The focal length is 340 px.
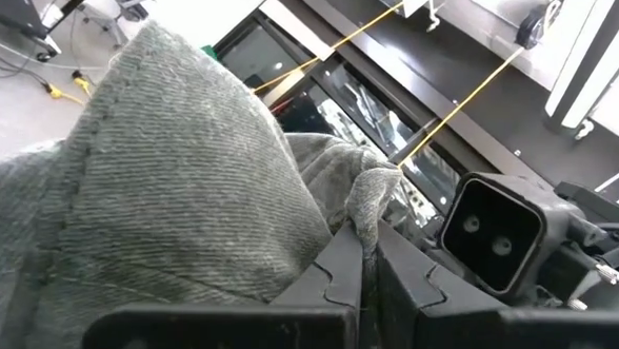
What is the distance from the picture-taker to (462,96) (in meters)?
2.928

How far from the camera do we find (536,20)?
246.6 centimetres

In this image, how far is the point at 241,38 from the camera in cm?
362.2

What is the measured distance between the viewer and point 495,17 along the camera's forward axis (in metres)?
2.789

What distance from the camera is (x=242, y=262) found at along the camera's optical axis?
0.090m

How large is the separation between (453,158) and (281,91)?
1.742 meters

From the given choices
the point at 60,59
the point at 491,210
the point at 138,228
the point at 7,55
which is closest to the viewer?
the point at 138,228

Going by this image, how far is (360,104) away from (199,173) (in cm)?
327.3

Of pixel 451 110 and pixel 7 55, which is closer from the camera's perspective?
pixel 7 55

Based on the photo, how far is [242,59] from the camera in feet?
11.760

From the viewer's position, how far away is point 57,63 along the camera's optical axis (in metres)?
2.667

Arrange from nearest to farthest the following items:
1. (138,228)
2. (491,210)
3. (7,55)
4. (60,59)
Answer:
1. (138,228)
2. (491,210)
3. (7,55)
4. (60,59)

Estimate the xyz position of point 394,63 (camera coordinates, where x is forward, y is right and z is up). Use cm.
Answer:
(317.9, 79.8, 103.9)

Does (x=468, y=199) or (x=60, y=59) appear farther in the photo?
(x=60, y=59)

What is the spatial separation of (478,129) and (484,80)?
49.1cm

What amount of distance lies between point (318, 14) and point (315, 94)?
873 mm

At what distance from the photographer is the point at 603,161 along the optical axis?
2388mm

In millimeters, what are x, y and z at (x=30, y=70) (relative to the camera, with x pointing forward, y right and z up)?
(2391, -1918, 716)

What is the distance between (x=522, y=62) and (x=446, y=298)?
3.477m

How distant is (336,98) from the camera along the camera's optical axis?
10.846 feet

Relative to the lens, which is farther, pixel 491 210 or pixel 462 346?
pixel 491 210

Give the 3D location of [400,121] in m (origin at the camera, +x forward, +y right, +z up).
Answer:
(3.120, 0.841, 0.486)

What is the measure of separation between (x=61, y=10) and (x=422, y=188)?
316.3 centimetres
